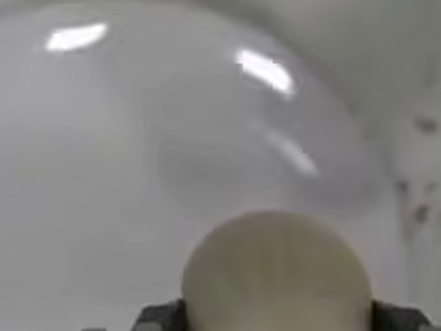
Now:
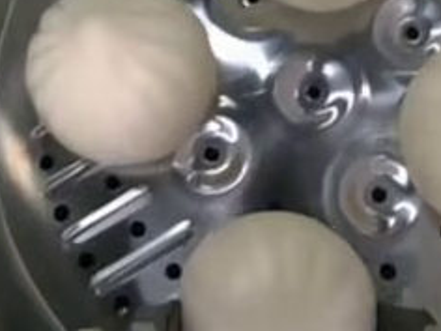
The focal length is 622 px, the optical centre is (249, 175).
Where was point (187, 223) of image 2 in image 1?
out of view
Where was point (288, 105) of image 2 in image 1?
out of view
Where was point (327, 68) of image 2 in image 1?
out of view
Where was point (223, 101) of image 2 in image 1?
out of view
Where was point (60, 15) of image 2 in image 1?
out of view
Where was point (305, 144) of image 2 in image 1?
out of view
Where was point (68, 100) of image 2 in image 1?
out of view
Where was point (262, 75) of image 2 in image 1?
out of view
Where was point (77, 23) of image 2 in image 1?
out of view
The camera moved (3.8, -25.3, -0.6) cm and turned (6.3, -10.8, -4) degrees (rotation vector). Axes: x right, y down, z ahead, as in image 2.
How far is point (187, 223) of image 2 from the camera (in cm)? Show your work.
Same point in image 1: out of view, so can't triangulate
Estimated depth ~ 25.8 cm
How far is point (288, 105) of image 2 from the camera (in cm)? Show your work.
Same point in image 1: out of view, so can't triangulate
Estimated depth ~ 26.5 cm
